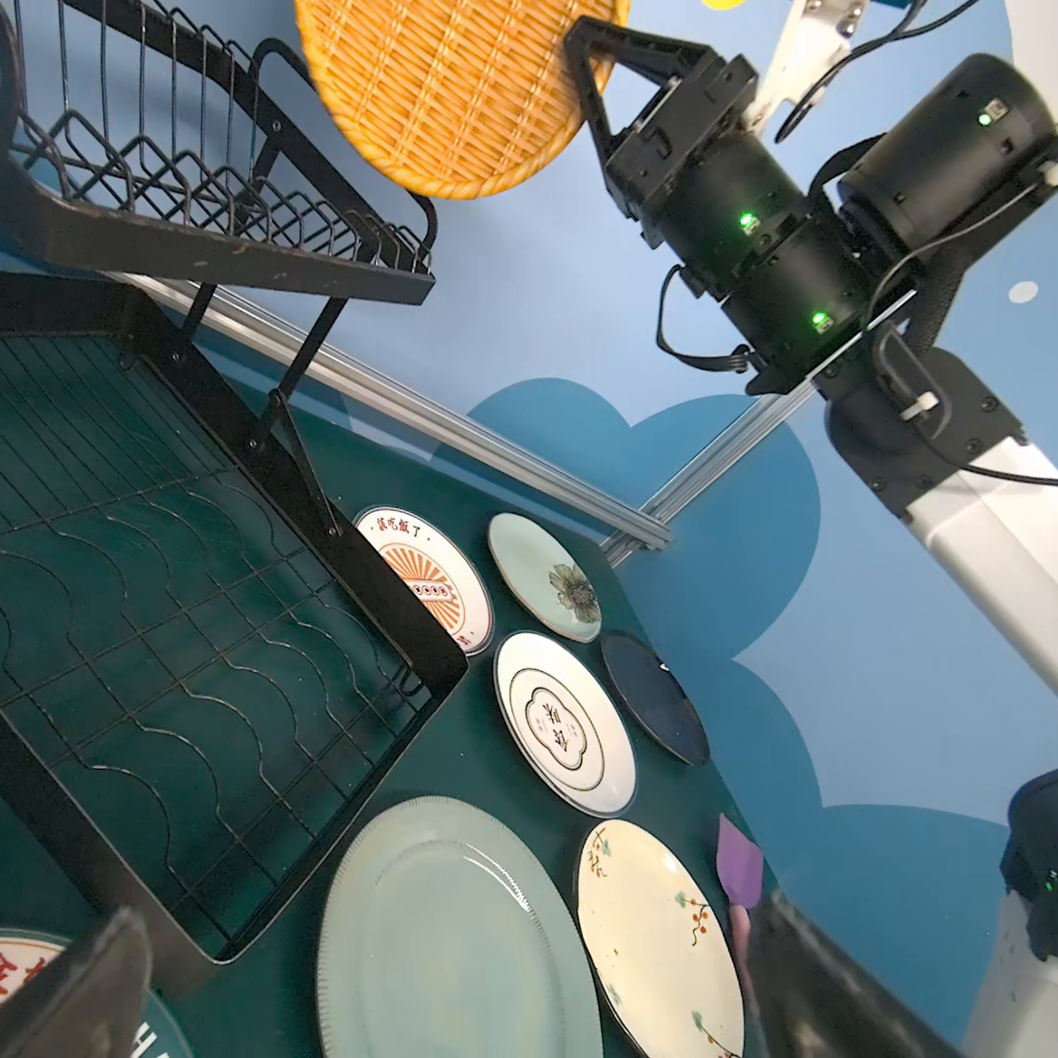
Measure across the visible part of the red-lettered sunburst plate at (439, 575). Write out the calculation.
Physical size ≈ 17.1 cm
Edge pixels: (380, 507), (491, 633)
Apparent size = √((491 − 380)² + (633 − 507)²) = 168 px
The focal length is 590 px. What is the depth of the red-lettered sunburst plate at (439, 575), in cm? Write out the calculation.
Distance from the camera = focal length × physical size ÷ apparent size = 590 × 17.1 ÷ 168 = 60.1 cm
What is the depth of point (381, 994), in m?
0.336
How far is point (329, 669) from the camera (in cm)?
45.3
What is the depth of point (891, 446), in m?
0.270
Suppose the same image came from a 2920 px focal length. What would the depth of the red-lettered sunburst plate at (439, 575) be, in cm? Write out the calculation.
Distance from the camera = focal length × physical size ÷ apparent size = 2920 × 17.1 ÷ 168 = 297.2 cm
